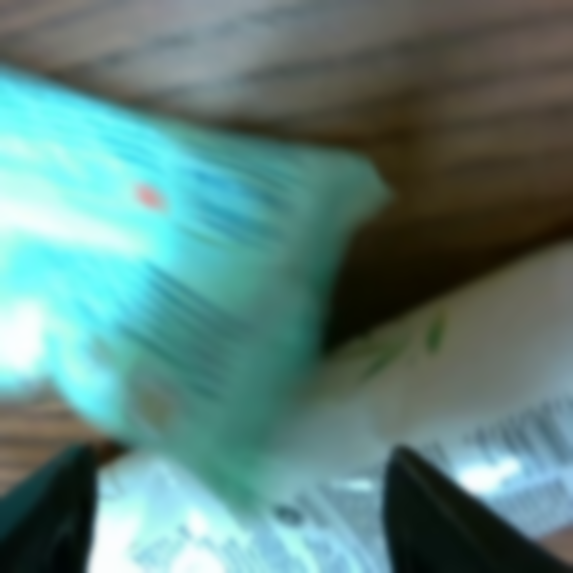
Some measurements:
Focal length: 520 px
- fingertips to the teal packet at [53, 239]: 70 millimetres
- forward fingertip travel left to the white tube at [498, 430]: 9 millimetres
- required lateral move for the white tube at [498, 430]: right
